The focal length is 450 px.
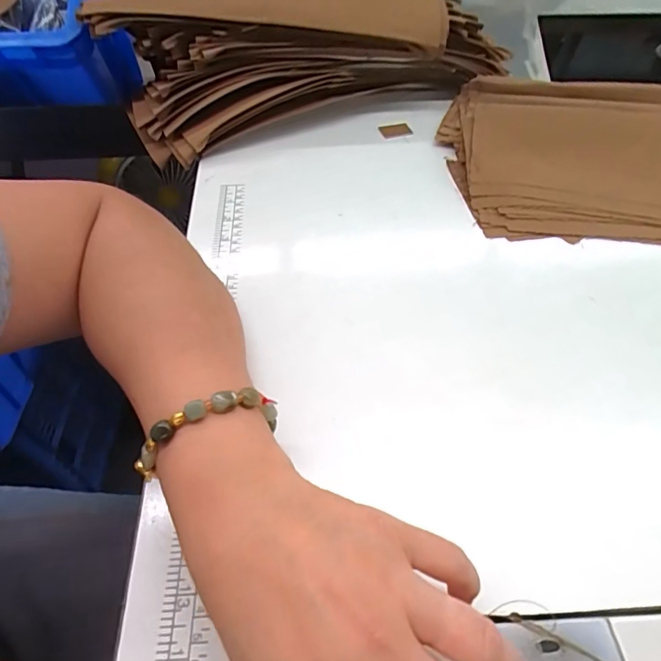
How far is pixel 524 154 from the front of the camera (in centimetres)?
41.9

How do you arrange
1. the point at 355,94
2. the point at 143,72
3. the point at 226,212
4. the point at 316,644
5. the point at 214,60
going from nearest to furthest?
the point at 316,644, the point at 226,212, the point at 214,60, the point at 355,94, the point at 143,72

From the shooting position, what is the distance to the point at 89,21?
42.1 cm

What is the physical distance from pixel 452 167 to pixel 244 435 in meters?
0.343

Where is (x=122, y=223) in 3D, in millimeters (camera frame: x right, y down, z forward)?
(-131, -67, 275)

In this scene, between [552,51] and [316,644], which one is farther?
[552,51]

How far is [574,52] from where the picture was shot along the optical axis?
788 millimetres

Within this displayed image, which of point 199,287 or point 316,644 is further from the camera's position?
point 199,287

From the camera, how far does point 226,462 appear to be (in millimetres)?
200

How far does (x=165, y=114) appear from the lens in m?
0.433

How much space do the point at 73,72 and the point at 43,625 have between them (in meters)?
0.512

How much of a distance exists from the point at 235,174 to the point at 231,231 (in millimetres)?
93

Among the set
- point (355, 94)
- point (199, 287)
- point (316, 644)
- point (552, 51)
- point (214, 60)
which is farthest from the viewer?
point (552, 51)

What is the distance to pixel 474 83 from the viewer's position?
1.573ft

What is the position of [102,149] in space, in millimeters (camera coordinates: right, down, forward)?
(-281, -223, 537)

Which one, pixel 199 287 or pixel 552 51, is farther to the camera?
pixel 552 51

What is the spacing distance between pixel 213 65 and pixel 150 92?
0.072 m

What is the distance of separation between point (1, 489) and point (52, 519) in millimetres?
113

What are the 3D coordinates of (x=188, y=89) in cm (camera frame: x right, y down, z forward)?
(-14.1, -24.0, 43.5)

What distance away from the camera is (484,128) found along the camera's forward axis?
16.84 inches

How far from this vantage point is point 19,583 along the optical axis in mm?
306

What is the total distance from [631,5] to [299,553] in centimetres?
110.3

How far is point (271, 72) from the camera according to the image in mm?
443
